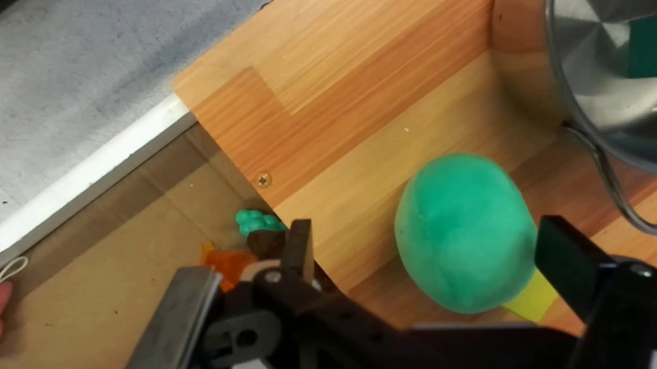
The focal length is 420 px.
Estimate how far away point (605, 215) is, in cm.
22.1
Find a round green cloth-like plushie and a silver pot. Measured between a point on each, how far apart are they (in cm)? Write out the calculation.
Round green cloth-like plushie: pixel (464, 221), depth ≈ 15.9 cm
Silver pot: pixel (647, 120), depth ≈ 19.6 cm
Difference in the image plane ≈ 10.6 cm
Depth difference = 19.6 − 15.9 = 3.7 cm
Distance = √(difference in the image plane² + depth difference²) = √(10.6² + 3.7²) = 11.2 cm
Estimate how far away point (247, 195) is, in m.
0.30
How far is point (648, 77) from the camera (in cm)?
18.7
